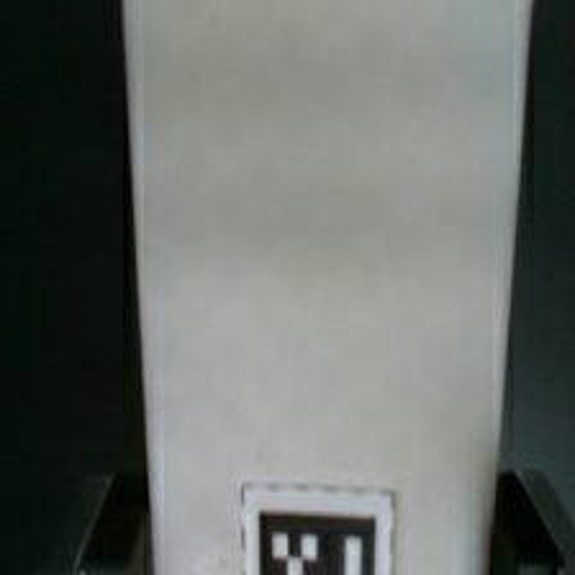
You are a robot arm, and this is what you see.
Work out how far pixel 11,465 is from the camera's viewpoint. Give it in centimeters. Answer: 26.5
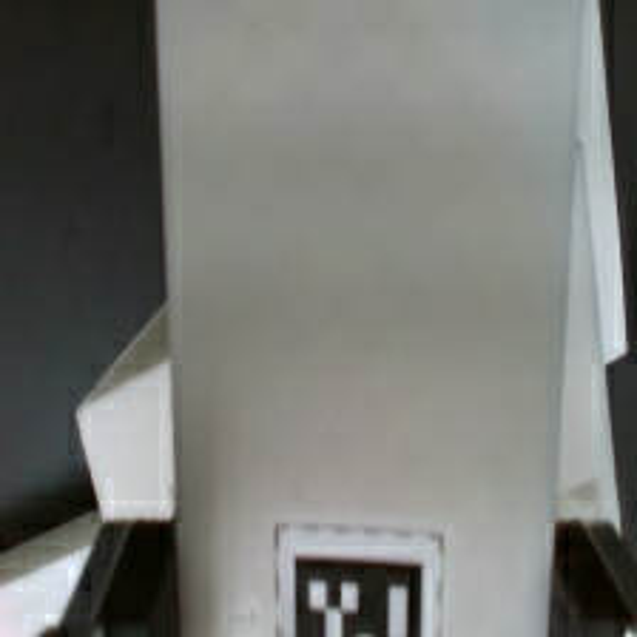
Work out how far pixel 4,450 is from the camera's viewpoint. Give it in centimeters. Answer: 24.8
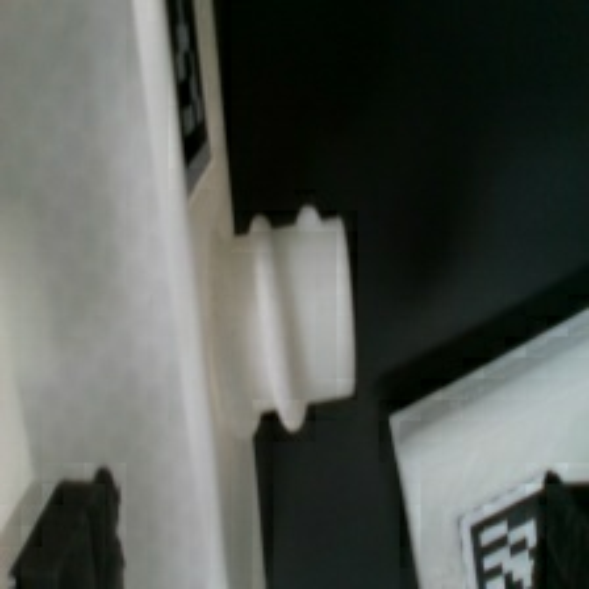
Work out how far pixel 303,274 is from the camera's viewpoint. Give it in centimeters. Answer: 7.7
